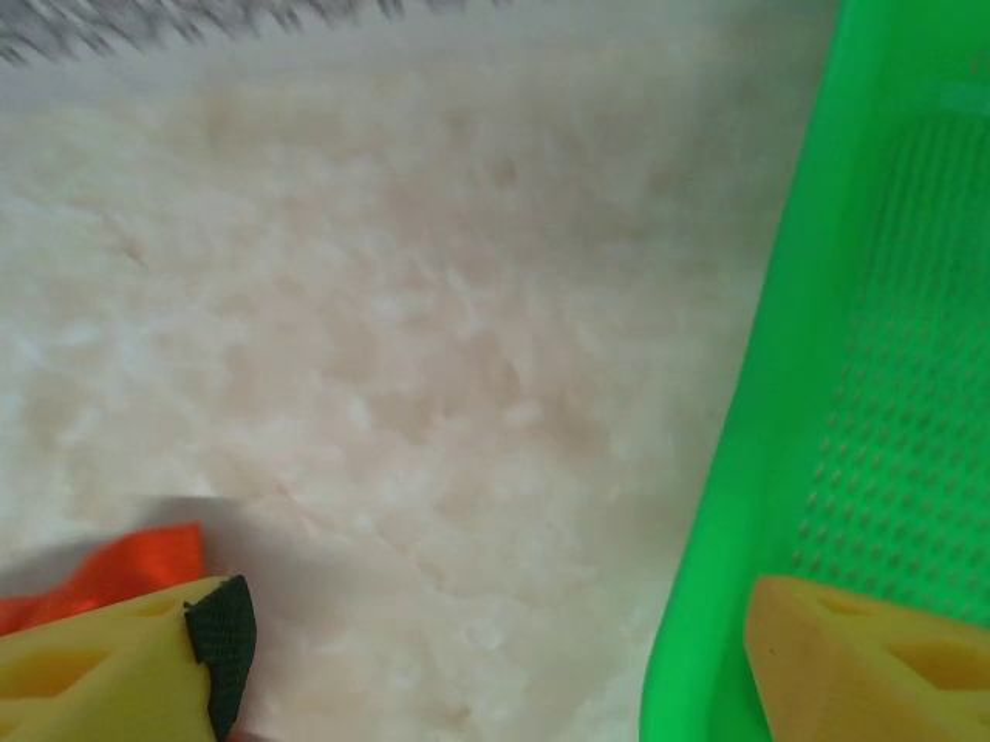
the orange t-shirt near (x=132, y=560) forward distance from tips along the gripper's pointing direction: 14 cm
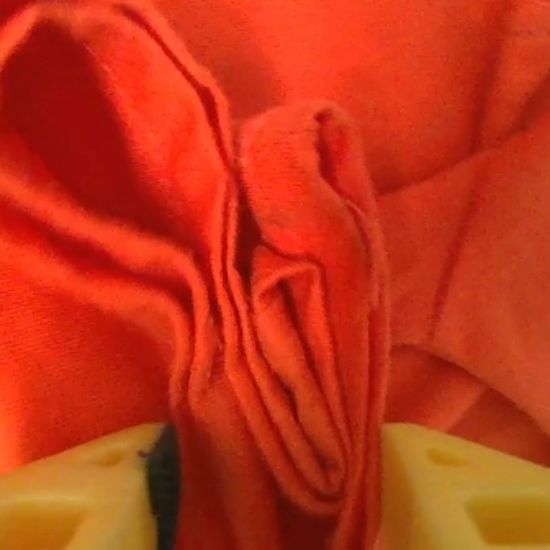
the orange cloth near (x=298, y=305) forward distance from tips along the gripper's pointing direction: 2 cm
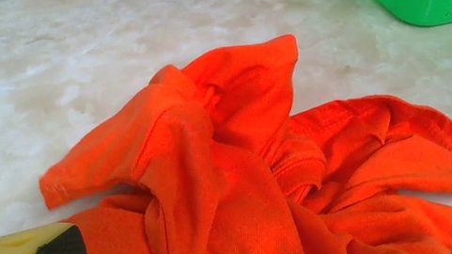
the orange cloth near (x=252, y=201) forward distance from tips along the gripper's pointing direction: 6 cm
